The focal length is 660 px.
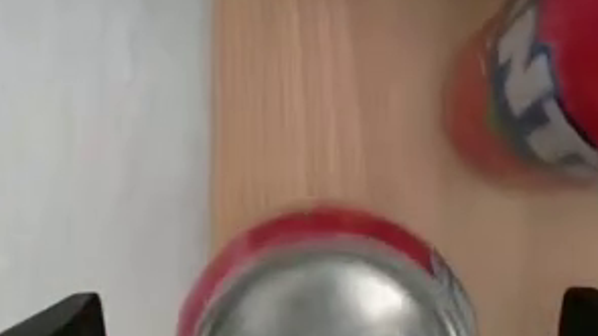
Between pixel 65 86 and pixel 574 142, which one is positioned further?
pixel 65 86

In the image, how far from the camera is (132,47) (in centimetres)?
29.2

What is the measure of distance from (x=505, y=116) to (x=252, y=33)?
106mm

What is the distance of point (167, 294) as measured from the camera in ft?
0.939

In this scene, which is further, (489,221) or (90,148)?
(90,148)

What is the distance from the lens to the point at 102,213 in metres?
0.288

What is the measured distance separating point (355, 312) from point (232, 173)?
12.8 cm

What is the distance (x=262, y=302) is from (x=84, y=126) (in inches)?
7.66

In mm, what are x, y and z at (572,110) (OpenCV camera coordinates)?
(57, -12, 140)

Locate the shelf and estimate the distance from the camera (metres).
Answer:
[313, 122], 0.245 metres

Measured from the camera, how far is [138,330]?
0.285 meters

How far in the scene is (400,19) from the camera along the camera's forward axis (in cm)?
24.5

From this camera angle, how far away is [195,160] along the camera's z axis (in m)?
0.290

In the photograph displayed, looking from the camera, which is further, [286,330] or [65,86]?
[65,86]

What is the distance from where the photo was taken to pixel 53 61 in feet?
0.957

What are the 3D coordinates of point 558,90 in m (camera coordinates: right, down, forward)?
(0.054, -0.016, 0.142)

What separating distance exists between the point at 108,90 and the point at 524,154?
18.5 cm

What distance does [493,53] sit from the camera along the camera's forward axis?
0.184 metres
